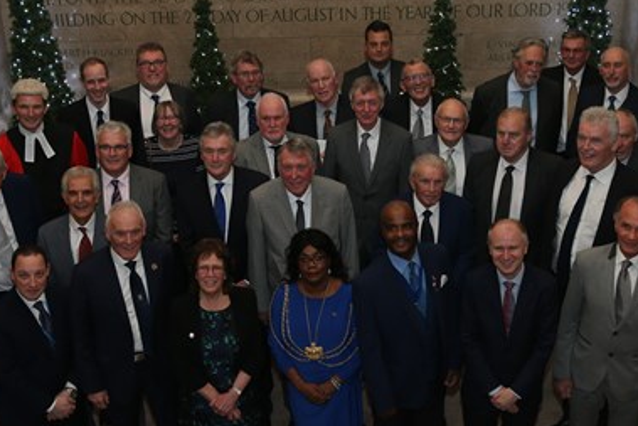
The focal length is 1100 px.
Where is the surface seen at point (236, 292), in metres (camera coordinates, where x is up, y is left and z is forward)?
(-0.41, 0.43, 5.68)

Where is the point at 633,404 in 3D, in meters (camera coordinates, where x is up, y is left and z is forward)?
(-1.03, -1.68, 5.89)

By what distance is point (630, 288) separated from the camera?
558 cm

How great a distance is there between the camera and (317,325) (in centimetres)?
566

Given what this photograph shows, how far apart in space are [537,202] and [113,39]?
20.0 ft

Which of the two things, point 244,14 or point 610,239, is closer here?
point 610,239

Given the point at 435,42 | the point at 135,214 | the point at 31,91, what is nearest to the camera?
the point at 135,214

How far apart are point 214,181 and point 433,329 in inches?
64.7

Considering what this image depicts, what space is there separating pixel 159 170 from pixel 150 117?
1.14 meters

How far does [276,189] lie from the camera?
6.23 meters

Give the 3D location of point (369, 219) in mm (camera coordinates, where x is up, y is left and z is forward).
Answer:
(-42, -320, 6957)

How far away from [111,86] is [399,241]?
6.43 m

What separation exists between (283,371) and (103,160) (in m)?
1.64

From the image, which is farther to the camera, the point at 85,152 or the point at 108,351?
the point at 85,152

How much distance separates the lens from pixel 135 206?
5761mm

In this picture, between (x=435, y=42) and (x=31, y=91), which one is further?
(x=435, y=42)

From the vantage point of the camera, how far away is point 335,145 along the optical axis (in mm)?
6922

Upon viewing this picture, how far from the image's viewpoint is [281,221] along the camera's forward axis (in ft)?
20.4

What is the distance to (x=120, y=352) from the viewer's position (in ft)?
19.3

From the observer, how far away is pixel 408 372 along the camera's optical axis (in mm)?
5757

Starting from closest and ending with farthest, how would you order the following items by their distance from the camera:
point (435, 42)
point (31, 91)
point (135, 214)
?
point (135, 214) → point (31, 91) → point (435, 42)

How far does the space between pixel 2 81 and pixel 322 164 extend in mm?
5042

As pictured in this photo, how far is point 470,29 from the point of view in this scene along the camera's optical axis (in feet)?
35.9
